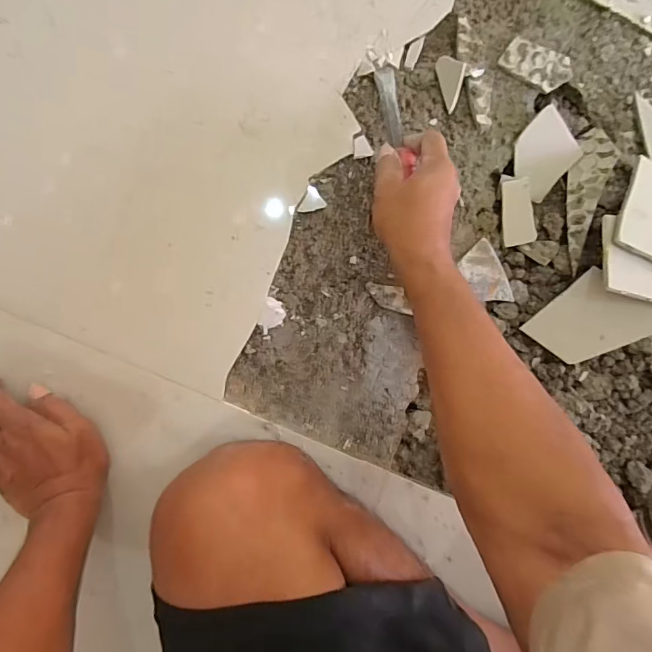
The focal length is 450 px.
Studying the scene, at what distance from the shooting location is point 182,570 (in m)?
0.336

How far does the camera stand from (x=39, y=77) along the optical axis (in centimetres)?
46.8

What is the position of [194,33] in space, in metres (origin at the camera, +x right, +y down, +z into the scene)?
(-0.142, -0.316, 0.487)

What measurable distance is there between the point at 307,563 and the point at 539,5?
2.117 feet

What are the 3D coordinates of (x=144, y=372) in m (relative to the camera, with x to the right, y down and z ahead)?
(-0.193, 0.049, 0.479)

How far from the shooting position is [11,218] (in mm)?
452

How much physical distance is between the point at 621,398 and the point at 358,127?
43.3cm

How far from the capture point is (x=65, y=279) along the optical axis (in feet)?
1.541

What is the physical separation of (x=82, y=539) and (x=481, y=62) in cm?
63.1

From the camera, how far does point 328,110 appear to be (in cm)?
49.6

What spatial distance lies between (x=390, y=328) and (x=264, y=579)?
28.4 cm

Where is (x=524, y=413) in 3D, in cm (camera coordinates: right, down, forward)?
(13.9, 6.2, 31.6)

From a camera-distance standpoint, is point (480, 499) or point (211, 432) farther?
point (211, 432)

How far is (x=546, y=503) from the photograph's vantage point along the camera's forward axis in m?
0.296

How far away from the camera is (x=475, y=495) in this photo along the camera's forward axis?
32.8 centimetres

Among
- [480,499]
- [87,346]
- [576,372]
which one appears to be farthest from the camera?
[576,372]

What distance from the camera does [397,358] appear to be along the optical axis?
513mm

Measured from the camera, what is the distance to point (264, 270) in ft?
1.604

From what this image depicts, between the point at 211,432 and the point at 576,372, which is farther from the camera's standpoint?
the point at 576,372

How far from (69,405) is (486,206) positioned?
0.503 metres

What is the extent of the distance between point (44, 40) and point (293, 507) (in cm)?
53.1

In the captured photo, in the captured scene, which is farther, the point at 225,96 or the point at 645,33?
the point at 645,33

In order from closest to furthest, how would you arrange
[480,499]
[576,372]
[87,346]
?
[480,499]
[87,346]
[576,372]
